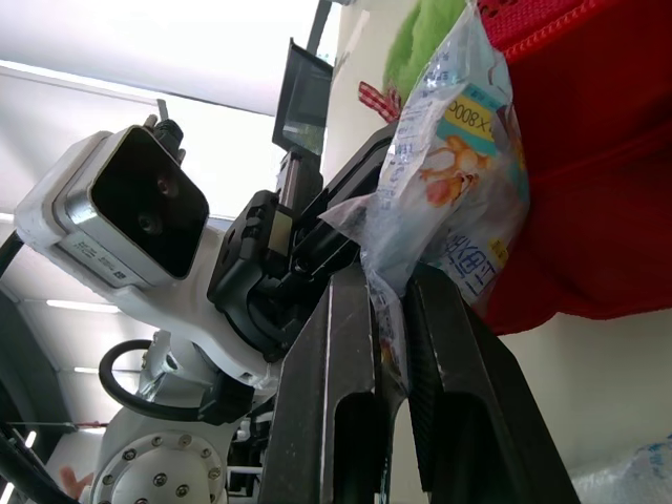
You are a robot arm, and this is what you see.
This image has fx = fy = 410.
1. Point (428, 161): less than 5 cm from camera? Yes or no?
no
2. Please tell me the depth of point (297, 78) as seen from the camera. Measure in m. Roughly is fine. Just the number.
0.95
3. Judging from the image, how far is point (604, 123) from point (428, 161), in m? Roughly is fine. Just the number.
0.06
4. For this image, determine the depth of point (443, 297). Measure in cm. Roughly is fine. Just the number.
7
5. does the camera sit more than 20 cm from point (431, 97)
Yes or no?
no
